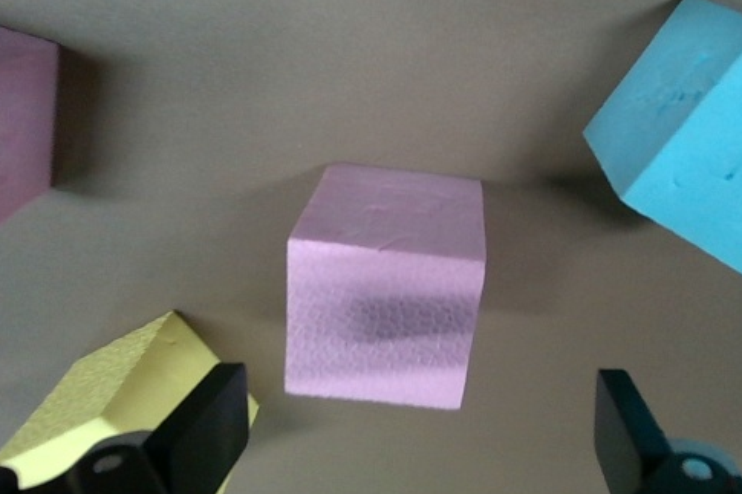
Query: From the camera's view, to catch the light blue block seen at (732,138) before it topples sideways into the pink block seen at (387,243), put the support on its right or left side?
Result: Left
Query: From the wrist camera's view, which side of the light blue block seen at (732,138) faces away from the gripper: left or right?
Result: Right
